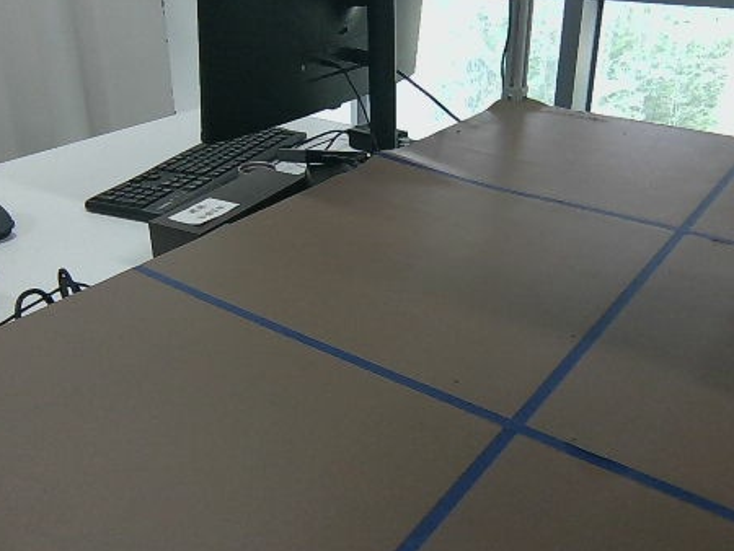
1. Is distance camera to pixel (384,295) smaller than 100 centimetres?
yes
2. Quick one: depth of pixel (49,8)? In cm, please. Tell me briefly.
The depth is 219.4 centimetres.
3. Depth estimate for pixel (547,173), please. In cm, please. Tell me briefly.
The camera is 96.3 centimetres from pixel (547,173).
